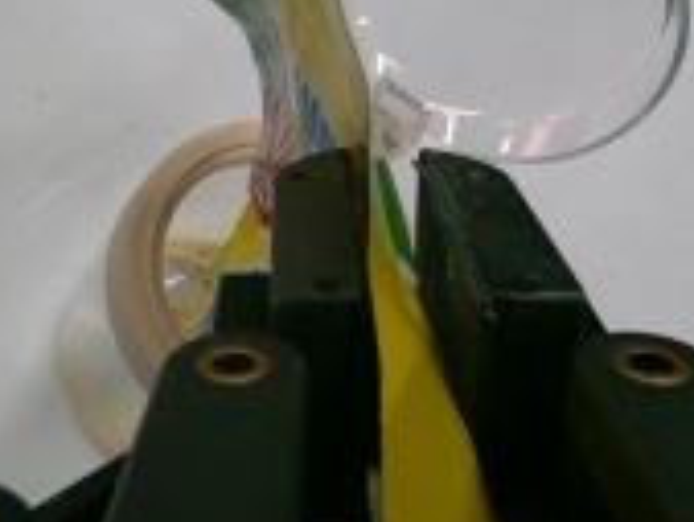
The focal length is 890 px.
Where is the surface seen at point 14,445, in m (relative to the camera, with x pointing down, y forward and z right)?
(0.055, 0.261, -0.099)

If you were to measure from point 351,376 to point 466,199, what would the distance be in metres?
0.026

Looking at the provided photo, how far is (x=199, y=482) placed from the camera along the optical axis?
63 millimetres

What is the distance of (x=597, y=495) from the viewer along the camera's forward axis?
0.078 metres

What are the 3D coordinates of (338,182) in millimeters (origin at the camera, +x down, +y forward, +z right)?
(-10, 114, -1)

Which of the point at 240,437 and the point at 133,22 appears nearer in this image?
the point at 240,437

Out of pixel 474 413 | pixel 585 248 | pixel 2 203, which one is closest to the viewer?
pixel 474 413

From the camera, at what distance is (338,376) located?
0.279 ft

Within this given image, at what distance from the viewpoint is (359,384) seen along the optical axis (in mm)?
85

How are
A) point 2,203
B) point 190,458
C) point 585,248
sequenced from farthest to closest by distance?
point 585,248, point 2,203, point 190,458

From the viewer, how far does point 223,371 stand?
7.7 centimetres

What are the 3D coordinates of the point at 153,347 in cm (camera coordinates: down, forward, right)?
(1.9, 19.4, -4.2)

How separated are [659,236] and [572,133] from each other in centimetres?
21.6

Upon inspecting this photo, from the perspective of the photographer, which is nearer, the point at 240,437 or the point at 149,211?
the point at 240,437

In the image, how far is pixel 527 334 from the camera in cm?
8.2

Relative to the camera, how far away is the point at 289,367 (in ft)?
0.249

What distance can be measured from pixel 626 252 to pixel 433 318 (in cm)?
31.4

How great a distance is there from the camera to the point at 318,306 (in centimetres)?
8.5

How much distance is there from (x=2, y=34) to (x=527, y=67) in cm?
18.6

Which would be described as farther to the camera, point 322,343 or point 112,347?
point 112,347

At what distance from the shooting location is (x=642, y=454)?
67 mm

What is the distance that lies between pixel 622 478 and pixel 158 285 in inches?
5.68
